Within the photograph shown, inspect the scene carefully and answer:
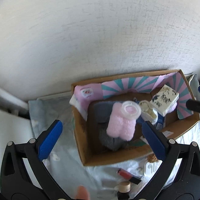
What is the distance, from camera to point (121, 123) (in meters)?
0.18

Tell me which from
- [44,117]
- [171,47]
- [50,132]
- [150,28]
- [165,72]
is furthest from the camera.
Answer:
[44,117]

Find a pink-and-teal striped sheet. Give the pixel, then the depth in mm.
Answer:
(127, 88), 250 mm

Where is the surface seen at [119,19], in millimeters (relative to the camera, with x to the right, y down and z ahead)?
(27, -113, 95)

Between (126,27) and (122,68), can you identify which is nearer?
(126,27)

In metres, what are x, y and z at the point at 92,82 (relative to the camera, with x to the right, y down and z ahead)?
(-0.016, -0.038, 0.205)

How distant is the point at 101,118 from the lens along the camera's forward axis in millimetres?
232

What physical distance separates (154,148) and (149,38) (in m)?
0.17

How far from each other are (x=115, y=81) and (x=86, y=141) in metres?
0.16

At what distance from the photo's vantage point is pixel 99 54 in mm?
159

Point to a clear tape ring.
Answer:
[131,110]

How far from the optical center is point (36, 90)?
0.22 metres

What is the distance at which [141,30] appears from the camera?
0.11 m

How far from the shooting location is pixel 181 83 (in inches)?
8.27

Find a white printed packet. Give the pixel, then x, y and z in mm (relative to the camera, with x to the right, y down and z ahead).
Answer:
(164, 100), at (152, 2, 187)

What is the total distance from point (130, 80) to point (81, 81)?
11.6cm

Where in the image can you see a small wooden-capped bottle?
(125,187)

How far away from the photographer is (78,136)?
6.94 inches

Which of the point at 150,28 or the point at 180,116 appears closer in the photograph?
the point at 150,28

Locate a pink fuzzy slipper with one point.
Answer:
[121,127]

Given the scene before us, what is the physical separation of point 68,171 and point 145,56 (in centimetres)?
38.7

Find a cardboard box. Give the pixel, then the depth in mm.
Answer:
[85, 154], 183 mm

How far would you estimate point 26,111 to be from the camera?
0.25 m
